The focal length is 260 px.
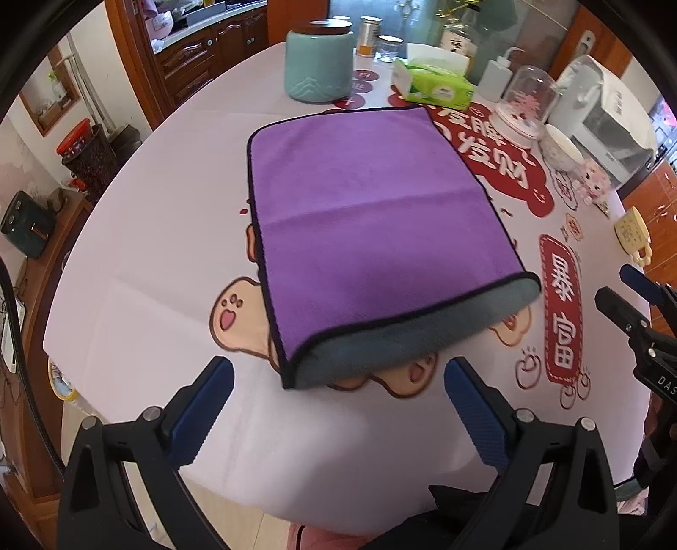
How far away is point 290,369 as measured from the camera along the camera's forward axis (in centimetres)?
19.3

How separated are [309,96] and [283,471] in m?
0.472

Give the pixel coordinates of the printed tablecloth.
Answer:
(140,237)

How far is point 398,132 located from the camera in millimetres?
317

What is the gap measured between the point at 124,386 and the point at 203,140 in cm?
33.7

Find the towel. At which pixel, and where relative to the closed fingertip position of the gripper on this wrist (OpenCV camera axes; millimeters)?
[364, 229], offset (28, -92, 124)

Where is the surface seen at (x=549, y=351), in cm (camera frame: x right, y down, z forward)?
(25.5, 7.8, 22.8)

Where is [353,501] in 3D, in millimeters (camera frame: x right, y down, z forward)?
(15, 189, 171)

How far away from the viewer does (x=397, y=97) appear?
0.369 m

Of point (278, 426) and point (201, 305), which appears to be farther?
point (201, 305)

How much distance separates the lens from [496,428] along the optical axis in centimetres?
6.5

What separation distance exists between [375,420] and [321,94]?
427mm

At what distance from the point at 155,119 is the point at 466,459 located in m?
1.511

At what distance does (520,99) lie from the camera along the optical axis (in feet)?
0.961

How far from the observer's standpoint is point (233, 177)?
0.275 metres

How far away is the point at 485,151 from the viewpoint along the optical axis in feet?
1.106

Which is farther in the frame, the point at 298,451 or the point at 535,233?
the point at 535,233

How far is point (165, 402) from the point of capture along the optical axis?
18.7 cm
